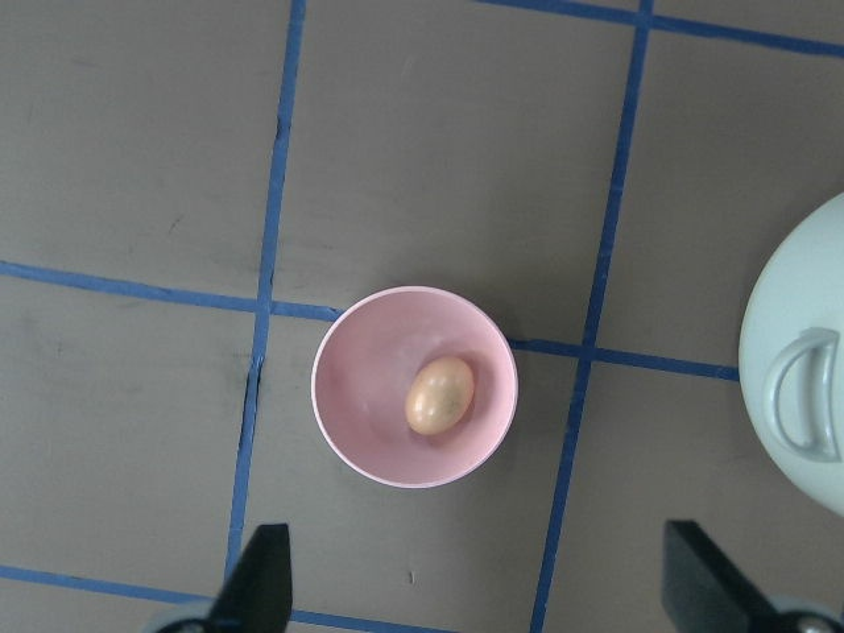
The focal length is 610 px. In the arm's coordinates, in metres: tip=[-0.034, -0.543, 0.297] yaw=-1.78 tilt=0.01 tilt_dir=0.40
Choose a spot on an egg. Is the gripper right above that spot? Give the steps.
Egg: pixel (441, 394)
Spot straight below the gripper: (446, 365)
Error right in the image ≈ -0.003 m
Error up in the image ≈ -0.019 m
Image right, in the arm's axes = (cos(yaw), sin(yaw)) = (cos(-1.78), sin(-1.78)) = (-0.208, -0.978)
Image up, in the arm's axes = (-sin(yaw), cos(yaw)) = (0.978, -0.208)
Move = error right · image right + error up · image up = -0.003 · (-0.208, -0.978) + (-0.019) · (0.978, -0.208) = (-0.018, 0.007) m
Target = tip + move = (-0.034, -0.543) + (-0.018, 0.007) = (-0.052, -0.536) m
Distance to move = √((-0.018)² + 0.007²) = 0.019 m
Lined up (within 0.02 m)? 0.019 < 0.02, so yes
